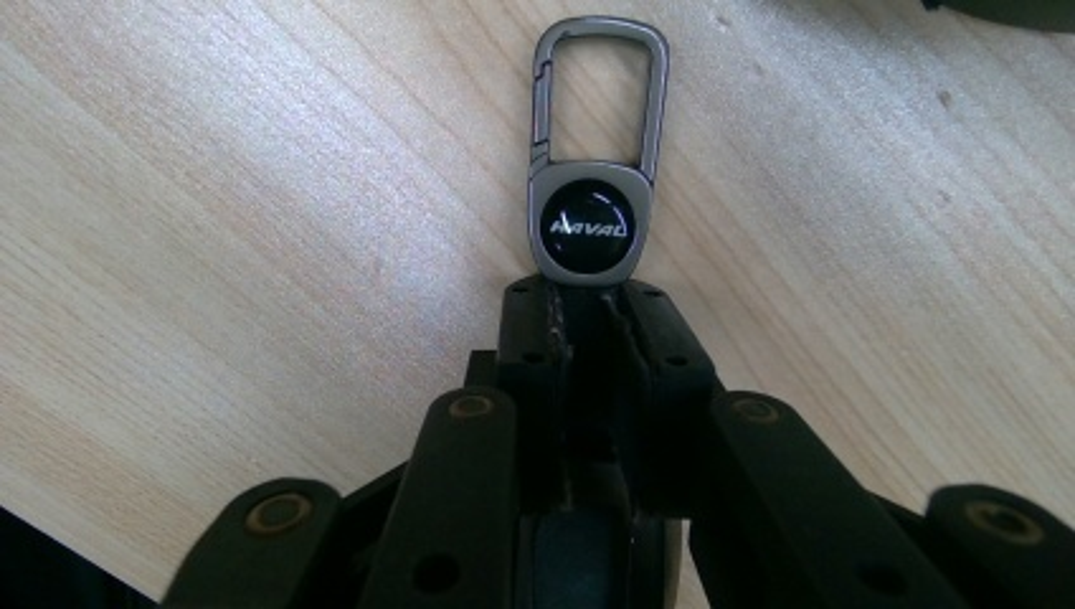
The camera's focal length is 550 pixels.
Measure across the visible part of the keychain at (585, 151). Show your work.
Real size ≈ 2.2 cm
Opposite edges: (530, 149), (657, 154)
Size in pixels = √((657 − 530)² + (154 − 149)²) = 127 px
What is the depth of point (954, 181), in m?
0.097
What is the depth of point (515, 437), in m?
0.067
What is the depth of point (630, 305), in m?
0.083
